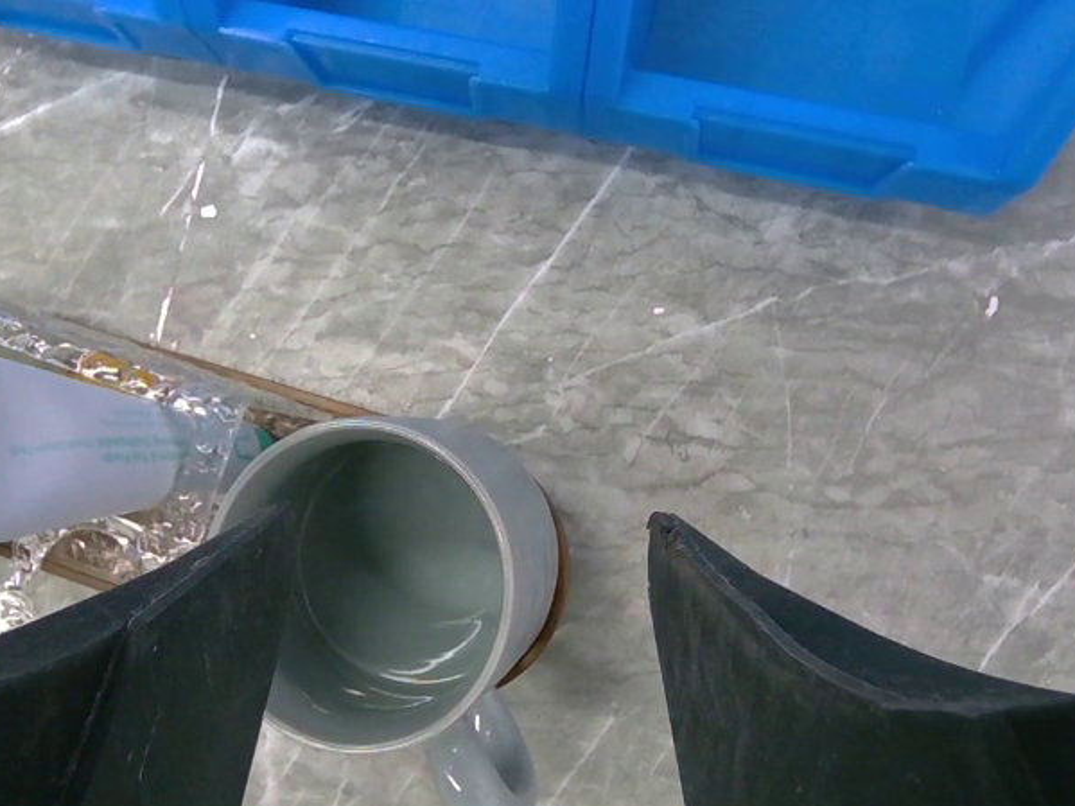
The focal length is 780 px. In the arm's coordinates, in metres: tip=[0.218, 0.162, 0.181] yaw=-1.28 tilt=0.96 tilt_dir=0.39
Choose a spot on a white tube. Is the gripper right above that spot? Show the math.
White tube: pixel (20, 449)
Where the gripper would land: (512, 516)
Offset right in the image ~ -0.106 m
Offset up in the image ~ 0.016 m
Image right, in the arm's axes = (cos(yaw), sin(yaw)) = (cos(-1.28), sin(-1.28)) = (0.287, -0.958)
Image up, in the arm's axes = (-sin(yaw), cos(yaw)) = (0.958, 0.287)
Move = offset right * image right + offset up * image up = -0.106 * (0.287, -0.958) + 0.016 * (0.958, 0.287) = (-0.015, 0.106) m
New position = tip + move = (0.218, 0.162) + (-0.015, 0.106) = (0.203, 0.268) m
Length of the move = sqrt((-0.015)**2 + 0.106**2) = 0.107 m
Lined up (within 0.02 m)? 0.107 >= 0.02, so no
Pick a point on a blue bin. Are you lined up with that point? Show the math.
Blue bin: pixel (912, 99)
Where the gripper would land: (512, 516)
Offset right in the image ~ 0.148 m
Offset up in the image ~ 0.163 m
Image right, in the arm's axes = (cos(yaw), sin(yaw)) = (cos(-1.28), sin(-1.28)) = (0.287, -0.958)
Image up, in the arm's axes = (-sin(yaw), cos(yaw)) = (0.958, 0.287)
Move = offset right * image right + offset up * image up = 0.148 * (0.287, -0.958) + 0.163 * (0.958, 0.287) = (0.199, -0.095) m
New position = tip + move = (0.218, 0.162) + (0.199, -0.095) = (0.417, 0.067) m
Length of the move = sqrt(0.199**2 + (-0.095)**2) = 0.221 m
Lined up (within 0.02 m)? 0.221 >= 0.02, so no
